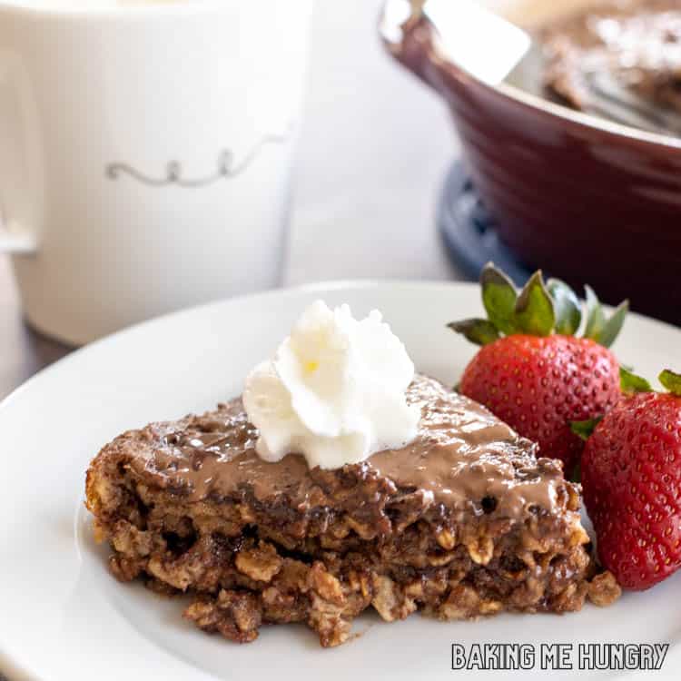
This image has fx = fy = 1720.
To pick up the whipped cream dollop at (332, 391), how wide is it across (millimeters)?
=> approximately 36 mm
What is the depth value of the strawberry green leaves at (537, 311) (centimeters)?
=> approximately 41.2 cm
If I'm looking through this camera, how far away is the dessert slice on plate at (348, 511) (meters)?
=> approximately 0.362 m
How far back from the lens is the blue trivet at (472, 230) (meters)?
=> approximately 0.537 m
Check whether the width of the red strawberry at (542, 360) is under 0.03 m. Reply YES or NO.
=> NO
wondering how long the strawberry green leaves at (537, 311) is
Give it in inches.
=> approximately 1.7 in
